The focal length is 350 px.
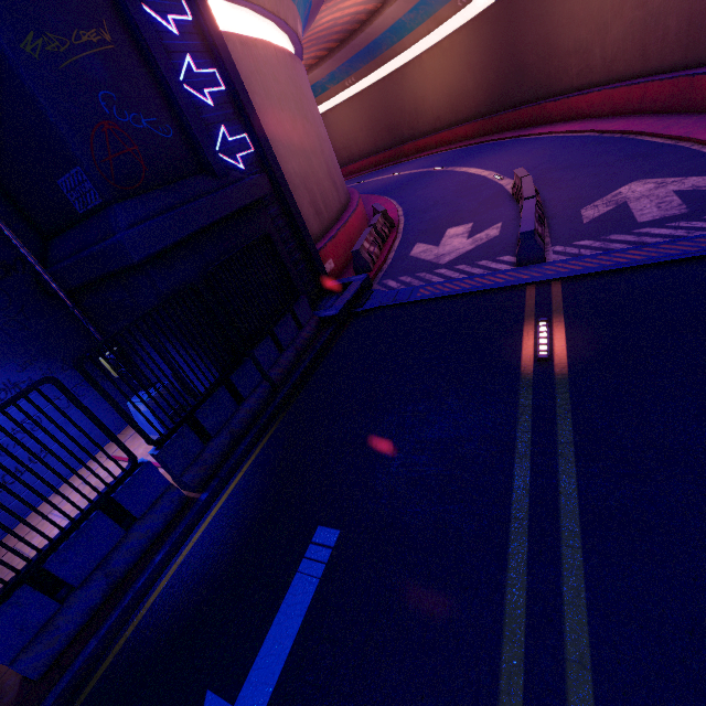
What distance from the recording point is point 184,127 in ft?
25.6

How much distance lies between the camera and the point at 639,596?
3.04m

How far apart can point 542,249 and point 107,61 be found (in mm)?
9660

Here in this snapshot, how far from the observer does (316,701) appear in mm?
3283

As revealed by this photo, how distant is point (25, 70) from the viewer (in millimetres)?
5547

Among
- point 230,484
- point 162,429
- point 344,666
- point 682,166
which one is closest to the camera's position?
point 344,666

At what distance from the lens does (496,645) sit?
3.13 m

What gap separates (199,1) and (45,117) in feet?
16.6

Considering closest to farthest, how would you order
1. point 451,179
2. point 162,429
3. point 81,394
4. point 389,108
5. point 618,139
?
point 162,429
point 81,394
point 618,139
point 451,179
point 389,108

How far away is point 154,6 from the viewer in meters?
7.45

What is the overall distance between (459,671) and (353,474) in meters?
2.59

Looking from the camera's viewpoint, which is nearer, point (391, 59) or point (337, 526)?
point (337, 526)

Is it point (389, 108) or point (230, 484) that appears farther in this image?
point (389, 108)

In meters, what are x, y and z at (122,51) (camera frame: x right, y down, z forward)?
(-4.47, -5.86, 6.86)

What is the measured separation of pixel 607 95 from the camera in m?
17.6

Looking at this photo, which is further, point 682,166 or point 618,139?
point 618,139

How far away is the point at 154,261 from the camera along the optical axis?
665 cm

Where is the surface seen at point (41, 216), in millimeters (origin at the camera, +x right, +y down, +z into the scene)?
(-6604, -2887, 7480)

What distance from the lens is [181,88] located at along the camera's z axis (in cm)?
758

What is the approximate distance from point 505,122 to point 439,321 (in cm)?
2660

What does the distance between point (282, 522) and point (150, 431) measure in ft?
14.8

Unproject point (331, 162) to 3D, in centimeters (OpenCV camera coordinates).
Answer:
(-101, -894, 1658)

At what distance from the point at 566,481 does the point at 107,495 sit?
615cm
